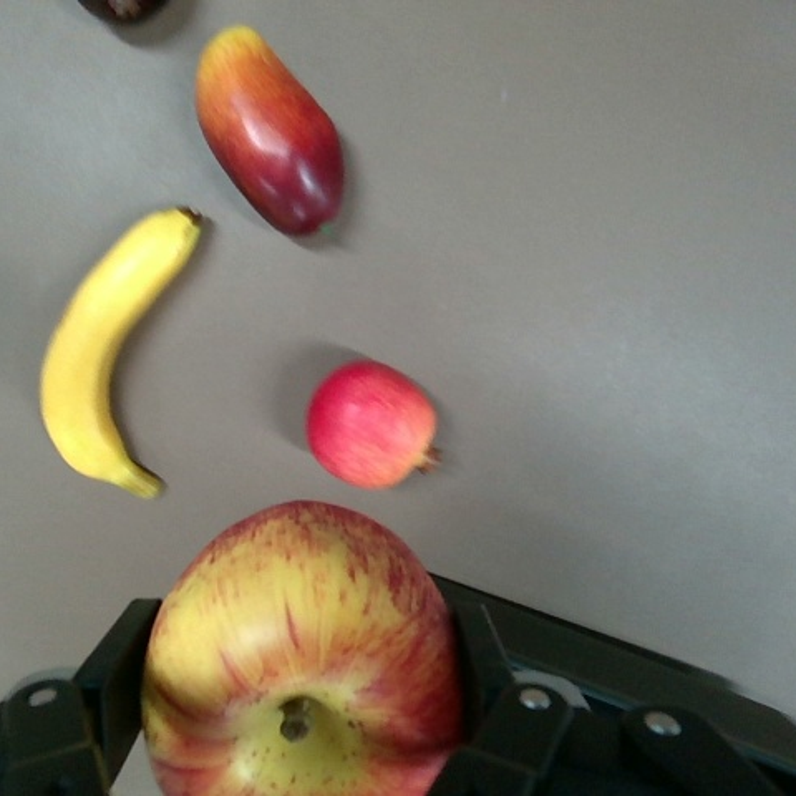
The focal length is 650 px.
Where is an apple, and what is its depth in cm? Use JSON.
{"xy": [300, 655], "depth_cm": 12.1}
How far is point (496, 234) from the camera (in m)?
0.416
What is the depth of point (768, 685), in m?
0.478
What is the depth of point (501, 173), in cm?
40.8
